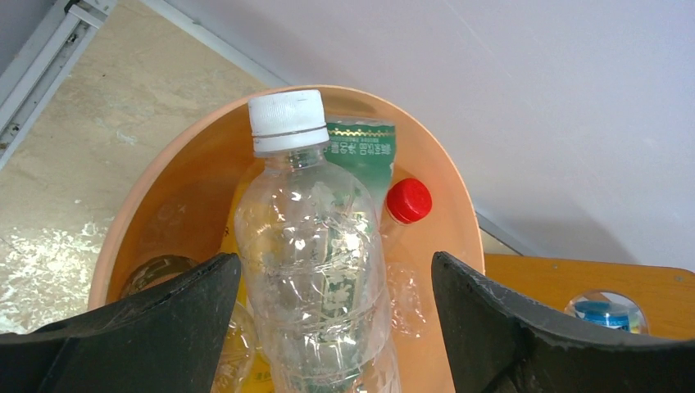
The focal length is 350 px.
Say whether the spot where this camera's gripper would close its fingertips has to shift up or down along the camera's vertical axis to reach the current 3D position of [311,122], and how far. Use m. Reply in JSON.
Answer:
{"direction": "up", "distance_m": 0.057}

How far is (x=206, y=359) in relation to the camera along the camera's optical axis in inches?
4.44

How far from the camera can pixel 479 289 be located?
9.9 centimetres

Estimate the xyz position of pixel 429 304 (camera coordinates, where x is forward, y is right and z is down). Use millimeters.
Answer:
(262, 57, 78)

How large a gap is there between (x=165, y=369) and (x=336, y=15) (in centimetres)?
32.2

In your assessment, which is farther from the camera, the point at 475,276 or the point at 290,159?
the point at 290,159

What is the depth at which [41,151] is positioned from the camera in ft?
1.01

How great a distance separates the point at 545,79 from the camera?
309 mm

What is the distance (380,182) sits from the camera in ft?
0.66

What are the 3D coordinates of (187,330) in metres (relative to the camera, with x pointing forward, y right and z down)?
(0.098, -0.046, 0.037)

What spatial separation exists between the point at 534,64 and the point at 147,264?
1.046 ft

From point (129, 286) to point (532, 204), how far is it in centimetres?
54.5

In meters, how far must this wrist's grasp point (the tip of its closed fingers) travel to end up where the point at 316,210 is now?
0.03

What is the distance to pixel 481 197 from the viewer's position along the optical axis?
59.4 centimetres

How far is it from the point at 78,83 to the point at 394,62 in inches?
11.88

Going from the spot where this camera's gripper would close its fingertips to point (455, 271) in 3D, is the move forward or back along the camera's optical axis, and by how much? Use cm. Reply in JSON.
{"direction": "back", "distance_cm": 3.1}

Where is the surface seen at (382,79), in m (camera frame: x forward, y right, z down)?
(0.390, 0.033, -0.133)

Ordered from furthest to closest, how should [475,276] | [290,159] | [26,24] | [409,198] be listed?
[26,24], [409,198], [290,159], [475,276]

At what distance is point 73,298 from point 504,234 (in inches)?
26.39

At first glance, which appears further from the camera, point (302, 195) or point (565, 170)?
point (565, 170)

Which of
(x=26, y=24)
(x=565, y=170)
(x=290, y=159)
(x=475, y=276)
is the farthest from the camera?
(x=565, y=170)

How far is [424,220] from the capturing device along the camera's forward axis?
27.2 cm

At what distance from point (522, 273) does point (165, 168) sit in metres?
0.53

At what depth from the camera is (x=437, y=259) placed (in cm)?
14.0

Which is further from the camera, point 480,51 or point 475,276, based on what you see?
point 480,51

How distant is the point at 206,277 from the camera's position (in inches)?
4.45

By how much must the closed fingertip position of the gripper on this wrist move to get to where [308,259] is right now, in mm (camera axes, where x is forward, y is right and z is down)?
(13, -13, 3)
